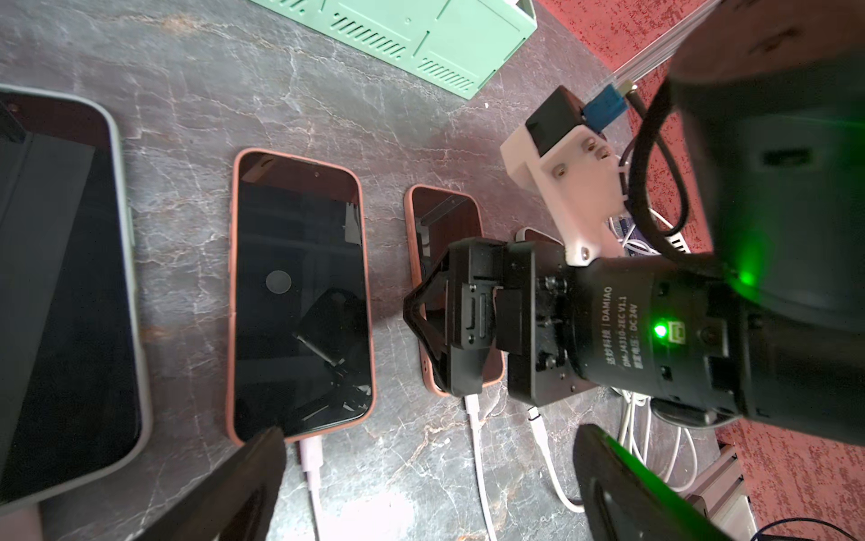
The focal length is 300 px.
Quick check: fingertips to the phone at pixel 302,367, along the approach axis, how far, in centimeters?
6 cm

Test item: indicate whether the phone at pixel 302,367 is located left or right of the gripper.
Left

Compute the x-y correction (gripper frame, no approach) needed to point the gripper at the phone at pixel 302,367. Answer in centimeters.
7 cm to the left, then 3 cm down

